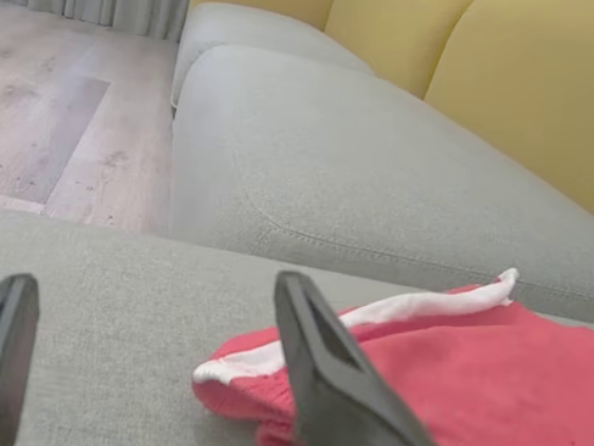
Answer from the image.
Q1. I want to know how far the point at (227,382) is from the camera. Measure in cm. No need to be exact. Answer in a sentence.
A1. The z-distance from the camera to the point at (227,382) is 22 cm.

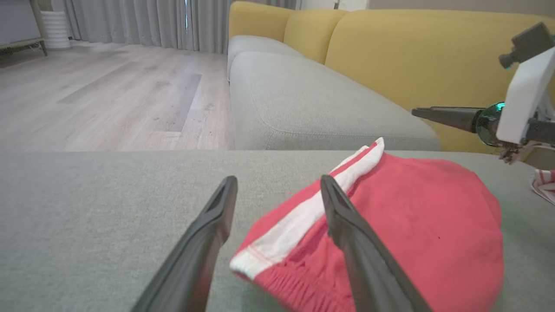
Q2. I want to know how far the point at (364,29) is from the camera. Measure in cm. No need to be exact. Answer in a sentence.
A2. The z-distance from the camera to the point at (364,29) is 103 cm.

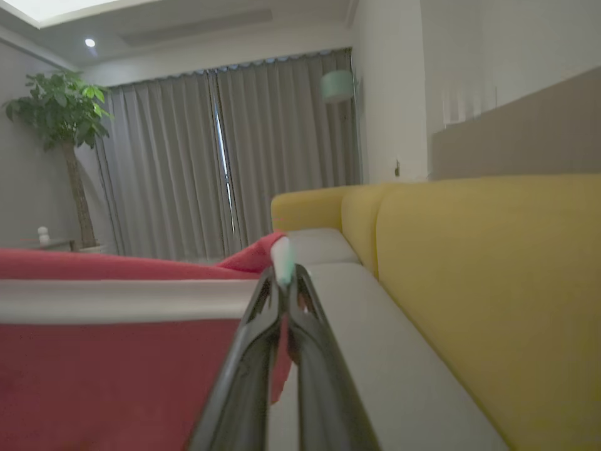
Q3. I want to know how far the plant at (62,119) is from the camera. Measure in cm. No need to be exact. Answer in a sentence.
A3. The z-distance from the camera to the plant at (62,119) is 257 cm.

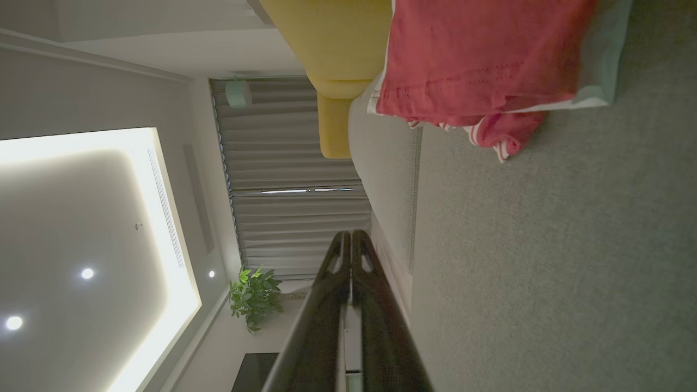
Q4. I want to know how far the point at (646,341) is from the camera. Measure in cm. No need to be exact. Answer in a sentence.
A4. The z-distance from the camera to the point at (646,341) is 10 cm.

